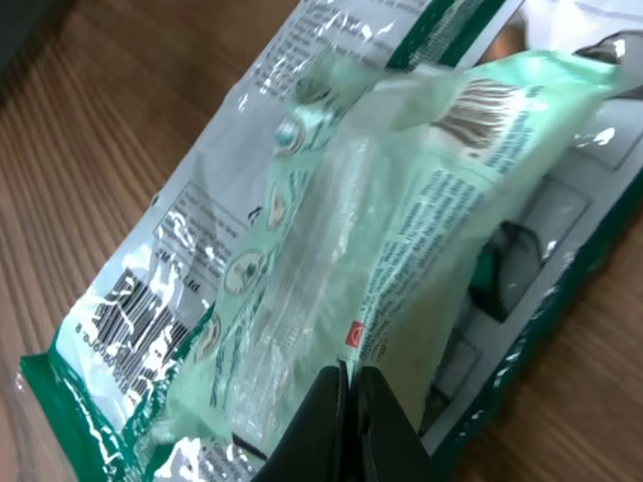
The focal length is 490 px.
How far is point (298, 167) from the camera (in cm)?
12.5
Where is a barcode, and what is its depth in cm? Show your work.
Pixel: (140, 332)
Edge pixels: (109, 365), (161, 299)
Apparent size = √((161 − 109)² + (365 − 299)²) = 84 px
Actual size ≈ 2.9 cm
Distance = focal length × actual size ÷ apparent size = 490 × 2.9 ÷ 84 = 16.9 cm
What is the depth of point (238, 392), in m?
0.11
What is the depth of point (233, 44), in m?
0.21
